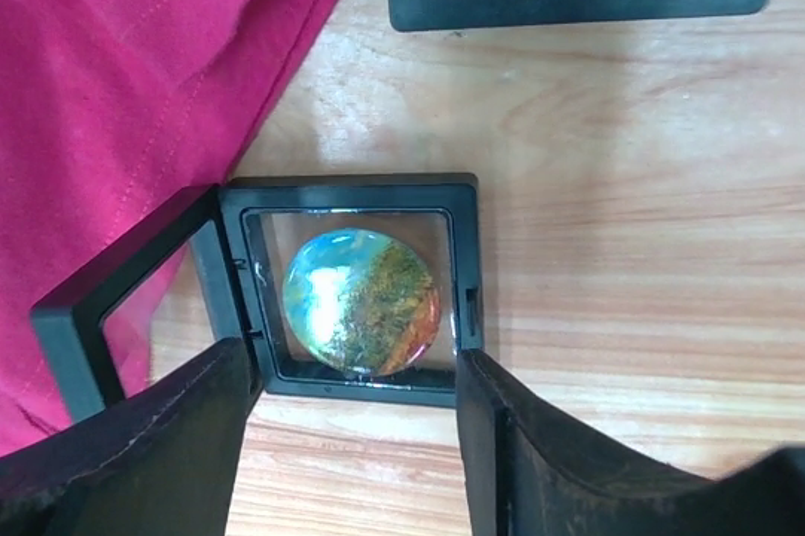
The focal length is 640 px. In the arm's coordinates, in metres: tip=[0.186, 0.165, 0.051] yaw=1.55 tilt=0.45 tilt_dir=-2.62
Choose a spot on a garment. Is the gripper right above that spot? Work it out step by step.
Garment: at (24, 73)
Going straight down, the gripper lands at: (370, 311)
Gap right in the image ≈ -0.088 m
Gap up in the image ≈ 0.058 m
Image right, in the arm's axes = (cos(yaw), sin(yaw)) = (cos(1.55), sin(1.55)) = (0.021, 1.000)
Image up, in the arm's axes = (-sin(yaw), cos(yaw)) = (-1.000, 0.021)
Move = gap right * image right + gap up * image up = -0.088 * (0.021, 1.000) + 0.058 * (-1.000, 0.021) = (-0.060, -0.087) m
Target = tip + move = (0.186, 0.165) + (-0.060, -0.087) = (0.126, 0.078) m
Length of the move = sqrt((-0.060)^2 + (-0.087)^2) = 0.106 m
Lined up (within 0.02 m)? 0.106 >= 0.02, so no
